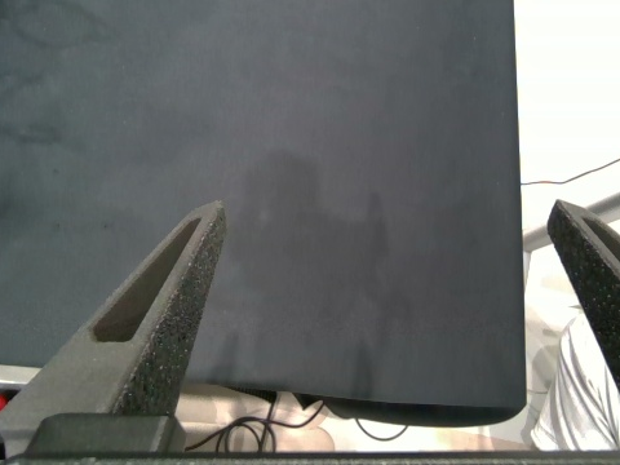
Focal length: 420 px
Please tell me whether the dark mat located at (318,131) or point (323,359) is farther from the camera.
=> dark mat located at (318,131)
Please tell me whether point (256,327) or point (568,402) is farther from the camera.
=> point (568,402)
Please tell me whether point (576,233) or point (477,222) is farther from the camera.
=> point (477,222)
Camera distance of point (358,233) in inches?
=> 14.5
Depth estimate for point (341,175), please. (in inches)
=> 15.0
